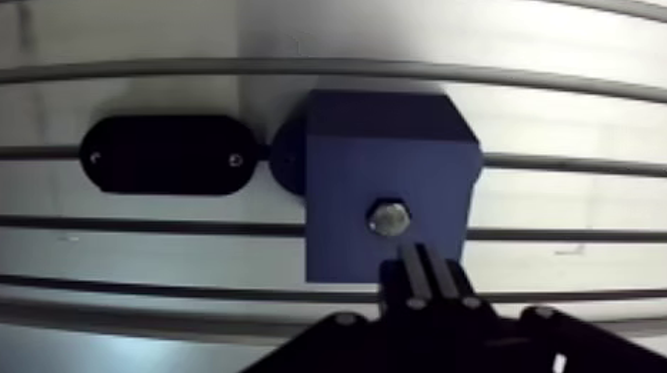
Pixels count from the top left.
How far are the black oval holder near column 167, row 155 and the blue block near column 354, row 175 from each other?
About 11.4 cm

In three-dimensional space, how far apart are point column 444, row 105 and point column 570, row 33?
About 8.6 cm

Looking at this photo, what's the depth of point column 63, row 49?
About 27.5 cm

